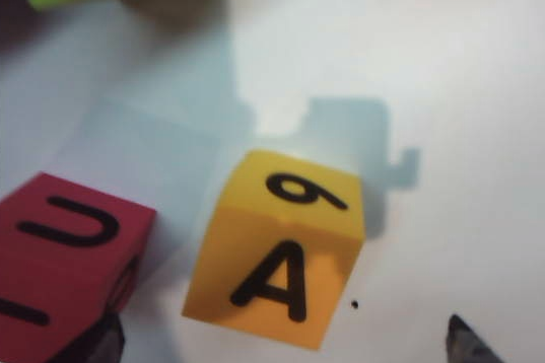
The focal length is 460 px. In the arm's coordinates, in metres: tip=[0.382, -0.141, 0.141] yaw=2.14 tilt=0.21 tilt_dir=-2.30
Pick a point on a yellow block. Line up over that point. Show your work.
Yellow block: at (275, 252)
Going straight down, the gripper lands at: (310, 206)
Error right in the image: about -0.011 m
Error up in the image: about -0.015 m
Image right, in the arm's axes = (cos(yaw), sin(yaw)) = (cos(2.14), sin(2.14)) = (-0.539, 0.842)
Image up, in the arm's axes = (-sin(yaw), cos(yaw)) = (-0.842, -0.539)
Move = error right * image right + error up * image up = -0.011 * (-0.539, 0.842) + (-0.015) * (-0.842, -0.539) = (0.019, -0.001) m
Goal = tip + move = (0.382, -0.141) + (0.019, -0.001) = (0.401, -0.142) m
Distance to move = sqrt(0.019^2 + (-0.001)^2) = 0.019 m
Lined up before the move (within 0.02 m)? 0.019 < 0.02, so yes
